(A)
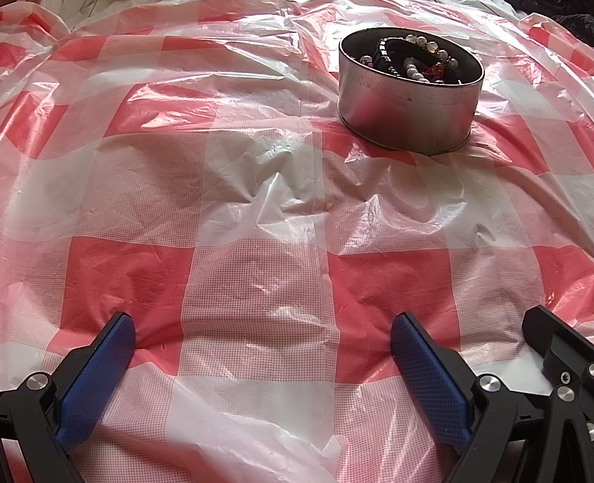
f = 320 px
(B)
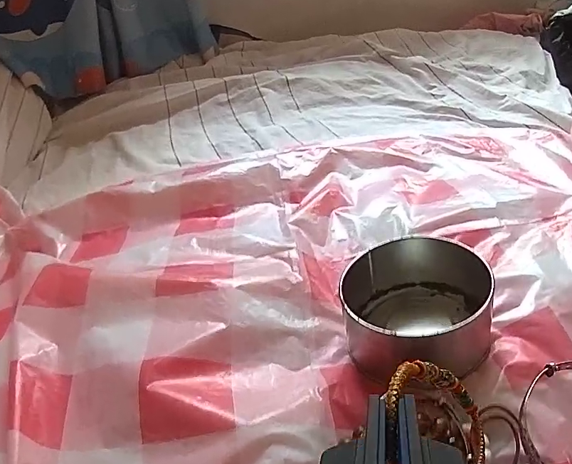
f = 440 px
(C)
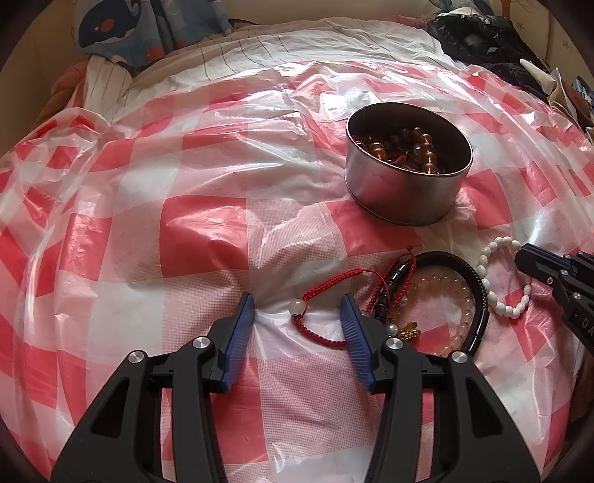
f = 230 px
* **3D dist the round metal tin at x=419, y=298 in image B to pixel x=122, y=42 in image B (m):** 0.839
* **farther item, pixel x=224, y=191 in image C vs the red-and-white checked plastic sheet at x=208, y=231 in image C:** pixel x=224, y=191 in image C
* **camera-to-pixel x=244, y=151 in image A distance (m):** 0.142
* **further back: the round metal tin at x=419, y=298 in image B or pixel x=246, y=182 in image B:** pixel x=246, y=182 in image B
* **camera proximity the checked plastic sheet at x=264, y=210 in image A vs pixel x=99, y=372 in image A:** pixel x=99, y=372 in image A
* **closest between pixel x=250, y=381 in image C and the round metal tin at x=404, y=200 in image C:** pixel x=250, y=381 in image C
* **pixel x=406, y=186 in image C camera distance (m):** 0.124
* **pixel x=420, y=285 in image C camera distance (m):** 0.121
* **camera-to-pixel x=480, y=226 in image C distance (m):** 0.134
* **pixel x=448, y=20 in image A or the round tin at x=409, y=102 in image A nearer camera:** round tin at x=409, y=102 in image A
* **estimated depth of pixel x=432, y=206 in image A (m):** 0.146
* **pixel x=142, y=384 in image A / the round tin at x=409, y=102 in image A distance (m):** 0.179
